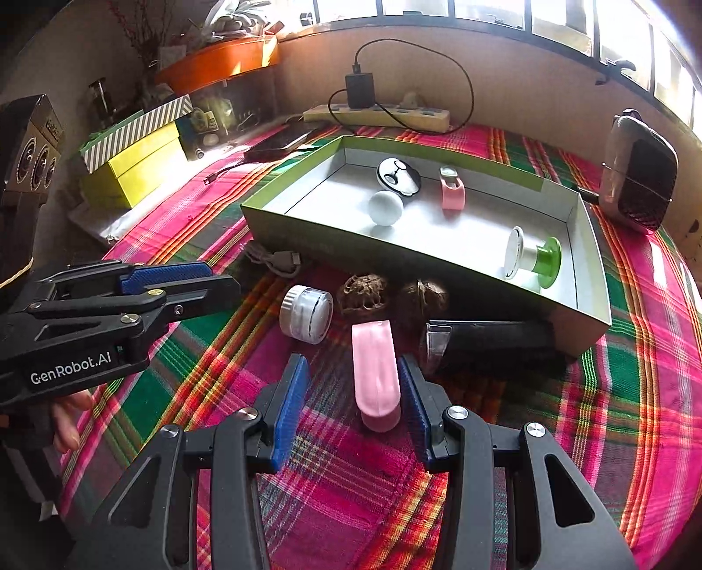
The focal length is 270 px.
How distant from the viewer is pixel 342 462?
0.334 ft

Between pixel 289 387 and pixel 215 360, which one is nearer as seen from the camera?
pixel 289 387

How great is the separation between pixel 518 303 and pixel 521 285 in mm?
48

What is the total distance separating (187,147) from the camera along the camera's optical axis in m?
0.44

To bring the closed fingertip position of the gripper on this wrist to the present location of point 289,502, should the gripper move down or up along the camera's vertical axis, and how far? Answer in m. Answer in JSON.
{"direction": "down", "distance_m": 0.055}

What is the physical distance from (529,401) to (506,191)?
18.3 cm

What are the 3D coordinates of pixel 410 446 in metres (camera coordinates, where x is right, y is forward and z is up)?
(0.027, 0.103, -0.067)

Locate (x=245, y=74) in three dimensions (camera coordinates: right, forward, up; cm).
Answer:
(-20.7, 37.9, 44.1)

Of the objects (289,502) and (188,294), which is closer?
(289,502)

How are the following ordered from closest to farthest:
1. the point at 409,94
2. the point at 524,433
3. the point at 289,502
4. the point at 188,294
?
1. the point at 524,433
2. the point at 289,502
3. the point at 188,294
4. the point at 409,94

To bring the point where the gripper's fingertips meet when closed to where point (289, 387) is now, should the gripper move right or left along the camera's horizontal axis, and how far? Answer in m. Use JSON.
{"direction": "left", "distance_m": 0.023}

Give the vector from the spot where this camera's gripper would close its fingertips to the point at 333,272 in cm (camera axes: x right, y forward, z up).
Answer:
(-1.1, 4.3, 5.1)

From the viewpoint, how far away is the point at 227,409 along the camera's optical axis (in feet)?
0.40

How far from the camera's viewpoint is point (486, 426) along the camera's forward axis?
0.07 meters

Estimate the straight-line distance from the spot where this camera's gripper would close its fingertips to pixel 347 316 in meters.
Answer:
0.03

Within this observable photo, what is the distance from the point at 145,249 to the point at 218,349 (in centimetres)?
18.3

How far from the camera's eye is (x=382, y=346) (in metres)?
0.11

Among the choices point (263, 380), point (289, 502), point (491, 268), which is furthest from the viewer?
point (491, 268)

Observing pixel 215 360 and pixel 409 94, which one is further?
pixel 409 94

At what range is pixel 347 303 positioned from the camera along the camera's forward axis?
130mm

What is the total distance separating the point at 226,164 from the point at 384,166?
261 millimetres

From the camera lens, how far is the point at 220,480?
0.158ft

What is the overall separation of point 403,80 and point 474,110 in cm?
14.8

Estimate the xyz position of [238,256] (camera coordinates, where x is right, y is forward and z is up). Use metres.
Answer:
(-0.085, 0.194, 0.029)

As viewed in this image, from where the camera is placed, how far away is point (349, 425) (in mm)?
113

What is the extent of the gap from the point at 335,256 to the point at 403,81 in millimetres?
469

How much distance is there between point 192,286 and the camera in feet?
0.37
